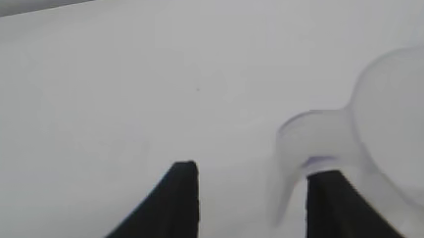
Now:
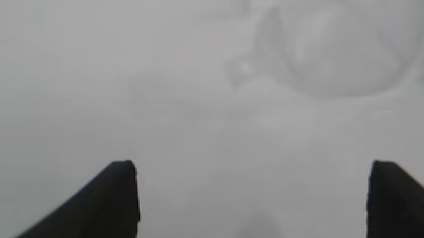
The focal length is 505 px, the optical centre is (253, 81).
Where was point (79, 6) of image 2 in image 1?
[61, 222]
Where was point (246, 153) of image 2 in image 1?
out of view
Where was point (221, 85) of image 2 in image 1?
out of view
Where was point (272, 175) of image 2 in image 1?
out of view
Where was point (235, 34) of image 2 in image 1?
out of view
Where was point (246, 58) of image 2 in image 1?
out of view
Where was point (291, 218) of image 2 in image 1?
out of view
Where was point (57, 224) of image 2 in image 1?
on the gripper
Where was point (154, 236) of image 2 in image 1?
out of view
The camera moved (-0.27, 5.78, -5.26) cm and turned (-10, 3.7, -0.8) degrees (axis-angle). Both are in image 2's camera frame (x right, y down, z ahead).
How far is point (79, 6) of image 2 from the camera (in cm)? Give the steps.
Same point in image 1: (61, 222)
Lens distortion: small
Corrected for the turn = (61, 222) rotated by (10, -3.7, 0.8) degrees = (28, 130)
Disparity in y = 130 - 6 = 124 px
Pixels from centre = 130 - 81 = 49 px
Depth = (focal length * move down - pixels from centre * move ahead) / disparity = (505 * 5.78 - 49 * (-5.26)) / 124 = (2918.9 - (-257.74)) / 124 = 3176.64 / 124 = 25.6 cm
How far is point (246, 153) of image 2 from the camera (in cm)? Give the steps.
Same point in image 1: out of view, so can't triangulate
Estimated depth: about 20.1 cm
